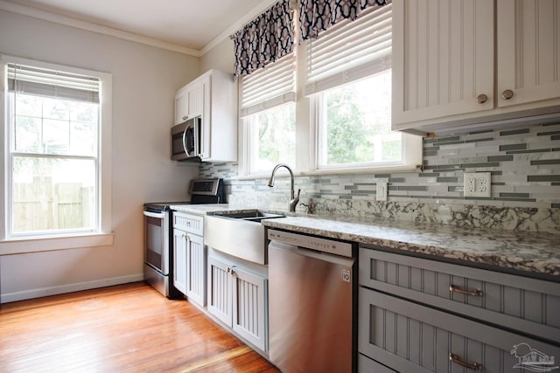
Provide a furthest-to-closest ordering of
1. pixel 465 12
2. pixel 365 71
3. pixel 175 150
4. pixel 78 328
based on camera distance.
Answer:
1. pixel 175 150
2. pixel 78 328
3. pixel 365 71
4. pixel 465 12

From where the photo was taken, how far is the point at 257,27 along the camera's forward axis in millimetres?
2852

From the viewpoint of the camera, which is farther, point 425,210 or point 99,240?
point 99,240

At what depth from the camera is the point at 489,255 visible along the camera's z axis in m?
0.93

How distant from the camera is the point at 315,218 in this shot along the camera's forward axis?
1961mm

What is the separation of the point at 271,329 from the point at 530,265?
1.33 meters

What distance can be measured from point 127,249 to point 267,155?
196 cm

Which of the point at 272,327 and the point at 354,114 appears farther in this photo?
the point at 354,114

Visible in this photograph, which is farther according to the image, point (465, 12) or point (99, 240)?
point (99, 240)

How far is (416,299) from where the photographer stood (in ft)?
3.72

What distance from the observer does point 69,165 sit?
3.30 metres

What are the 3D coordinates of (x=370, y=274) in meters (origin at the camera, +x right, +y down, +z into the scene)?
(0.36, 0.35, 1.29)

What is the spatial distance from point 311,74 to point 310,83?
7 centimetres

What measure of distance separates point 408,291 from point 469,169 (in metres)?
0.78

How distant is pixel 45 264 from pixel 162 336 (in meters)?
1.71

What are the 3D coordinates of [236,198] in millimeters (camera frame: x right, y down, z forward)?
(-430, 122, 3188)

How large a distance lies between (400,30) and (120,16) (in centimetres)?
288

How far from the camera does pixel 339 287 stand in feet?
4.54

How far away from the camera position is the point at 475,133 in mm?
1550

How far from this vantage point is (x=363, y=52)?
2041 mm

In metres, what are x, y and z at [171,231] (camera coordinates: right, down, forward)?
(-1.05, 0.44, 3.12)

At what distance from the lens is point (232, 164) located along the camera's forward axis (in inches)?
135

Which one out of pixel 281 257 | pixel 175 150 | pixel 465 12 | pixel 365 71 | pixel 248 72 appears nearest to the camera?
pixel 465 12
